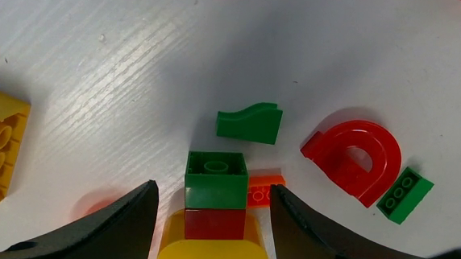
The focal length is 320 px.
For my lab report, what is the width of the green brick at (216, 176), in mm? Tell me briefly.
In reality, the green brick at (216, 176) is 31 millimeters wide.
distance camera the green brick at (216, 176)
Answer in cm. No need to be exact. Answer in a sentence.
Seen from the camera, the green brick at (216, 176) lies at a depth of 15 centimeters.
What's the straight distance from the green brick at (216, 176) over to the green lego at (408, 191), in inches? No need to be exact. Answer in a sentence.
Taking depth into account, the green brick at (216, 176) and the green lego at (408, 191) are 5 inches apart.
